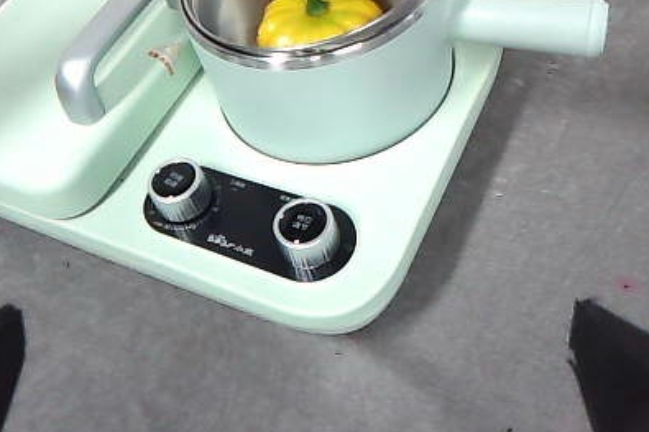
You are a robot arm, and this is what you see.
Input: What is the lateral distance, with direction, from the gripper tips to the pumpkin located at (319,12)? Give it in cm. Positive means left.
Output: -1.4
Input: How far is the pumpkin located at (319,12) from where the picture was taken? Give it in cm.
Output: 44.1
